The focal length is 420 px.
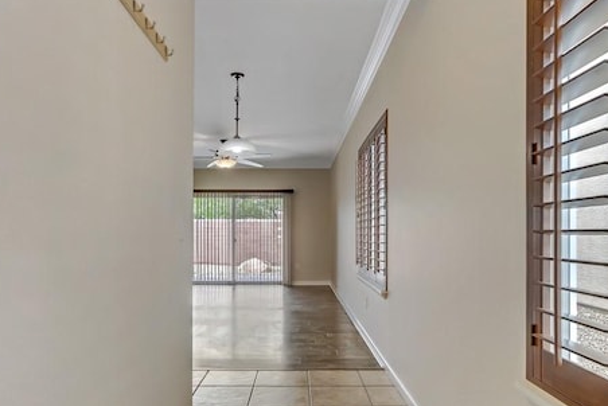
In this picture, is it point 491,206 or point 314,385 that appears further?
point 314,385

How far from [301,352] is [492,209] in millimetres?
2816

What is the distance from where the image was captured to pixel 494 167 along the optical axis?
163 centimetres

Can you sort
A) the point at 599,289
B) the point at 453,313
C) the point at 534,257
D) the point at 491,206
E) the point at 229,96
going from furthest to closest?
the point at 229,96, the point at 453,313, the point at 491,206, the point at 534,257, the point at 599,289

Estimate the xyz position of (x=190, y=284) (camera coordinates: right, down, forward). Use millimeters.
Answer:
(-596, 430, 2197)

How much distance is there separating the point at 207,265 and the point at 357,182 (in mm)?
5345

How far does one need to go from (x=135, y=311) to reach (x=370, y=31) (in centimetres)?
287

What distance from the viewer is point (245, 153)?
5.99 metres

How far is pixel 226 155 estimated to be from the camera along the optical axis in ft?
19.4

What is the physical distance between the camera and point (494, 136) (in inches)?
64.4

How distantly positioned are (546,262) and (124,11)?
1.54 metres

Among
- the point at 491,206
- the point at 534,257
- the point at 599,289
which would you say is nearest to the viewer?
the point at 599,289

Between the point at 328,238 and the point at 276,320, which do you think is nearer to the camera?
the point at 276,320

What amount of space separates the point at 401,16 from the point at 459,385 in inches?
94.1

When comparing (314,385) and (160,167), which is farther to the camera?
(314,385)

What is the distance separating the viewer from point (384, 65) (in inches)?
145

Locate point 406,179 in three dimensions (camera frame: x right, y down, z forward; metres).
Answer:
(0.70, -0.15, 2.94)

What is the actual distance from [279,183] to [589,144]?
880 centimetres

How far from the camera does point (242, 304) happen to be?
6.82 metres

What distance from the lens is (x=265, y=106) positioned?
539 cm

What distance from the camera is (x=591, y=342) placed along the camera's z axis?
1.10m

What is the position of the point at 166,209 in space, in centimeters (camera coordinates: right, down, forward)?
(-60, 3, 183)

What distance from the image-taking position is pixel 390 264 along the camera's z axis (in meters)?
3.37
